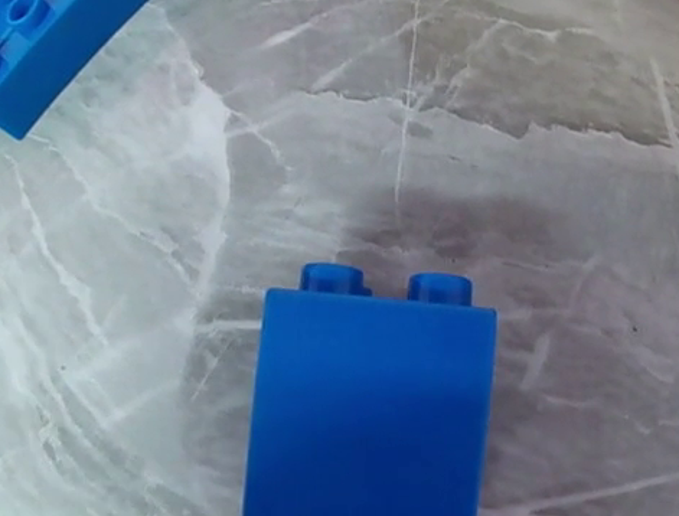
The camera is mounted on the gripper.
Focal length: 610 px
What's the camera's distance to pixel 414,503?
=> I'd say 7.5 centimetres.
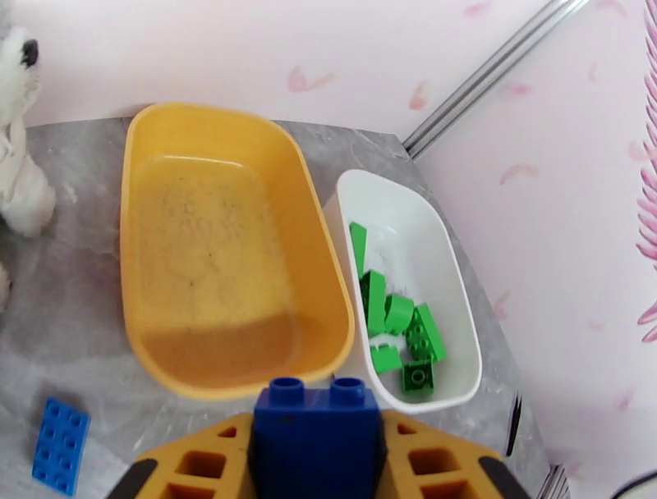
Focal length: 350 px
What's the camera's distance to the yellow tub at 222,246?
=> I'd say 29.6 centimetres.
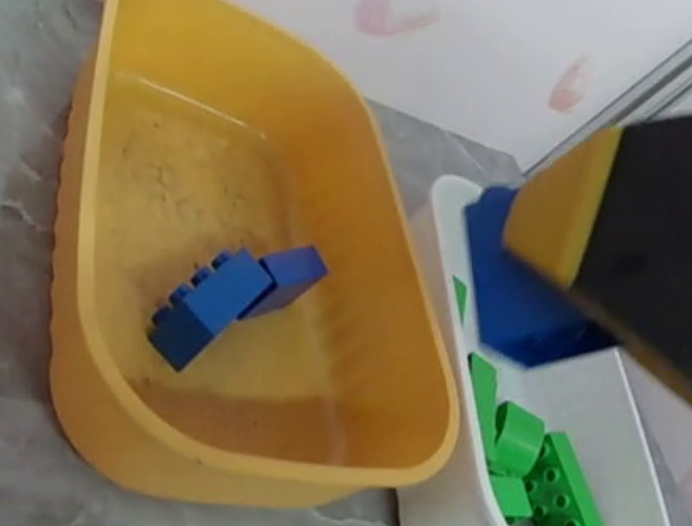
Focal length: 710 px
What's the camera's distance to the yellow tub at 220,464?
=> I'd say 19.4 centimetres.
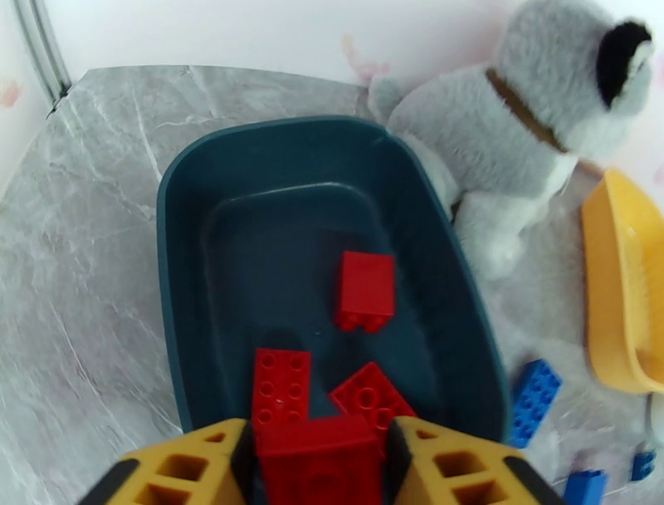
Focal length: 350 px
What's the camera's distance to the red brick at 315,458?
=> I'd say 7.8 centimetres.
